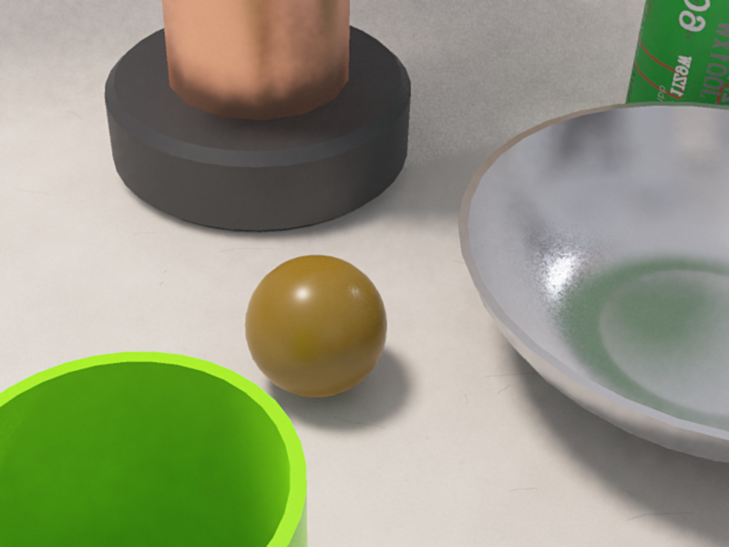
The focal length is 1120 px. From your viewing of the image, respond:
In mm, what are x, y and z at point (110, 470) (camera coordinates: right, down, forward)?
(-55, 43, 245)

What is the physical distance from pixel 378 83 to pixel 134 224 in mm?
106

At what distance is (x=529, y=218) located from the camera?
383mm

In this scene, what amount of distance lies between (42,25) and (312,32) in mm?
196

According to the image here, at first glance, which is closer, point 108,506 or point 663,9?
point 108,506

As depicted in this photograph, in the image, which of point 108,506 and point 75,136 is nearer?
point 108,506

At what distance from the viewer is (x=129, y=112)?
403 millimetres

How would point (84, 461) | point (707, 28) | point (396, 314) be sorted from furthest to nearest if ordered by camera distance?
point (707, 28)
point (396, 314)
point (84, 461)

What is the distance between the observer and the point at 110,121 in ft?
1.357

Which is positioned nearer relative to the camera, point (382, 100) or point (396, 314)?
point (396, 314)

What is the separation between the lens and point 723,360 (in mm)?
356

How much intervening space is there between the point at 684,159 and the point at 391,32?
0.180m

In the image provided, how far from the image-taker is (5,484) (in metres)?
0.226

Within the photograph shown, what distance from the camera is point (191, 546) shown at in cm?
26.3

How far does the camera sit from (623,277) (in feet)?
1.268

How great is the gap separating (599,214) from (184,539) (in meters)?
0.203

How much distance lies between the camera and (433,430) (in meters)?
0.334

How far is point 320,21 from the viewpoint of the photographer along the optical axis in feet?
1.277

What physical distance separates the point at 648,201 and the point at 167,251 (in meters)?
0.173

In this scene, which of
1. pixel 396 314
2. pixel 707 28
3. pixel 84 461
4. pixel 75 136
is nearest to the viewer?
pixel 84 461

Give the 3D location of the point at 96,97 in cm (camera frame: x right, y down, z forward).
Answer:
(-11.5, -7.5, 47.9)

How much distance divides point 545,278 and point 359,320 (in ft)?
0.275

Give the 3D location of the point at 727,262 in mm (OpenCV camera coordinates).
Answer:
(128, -4, 394)
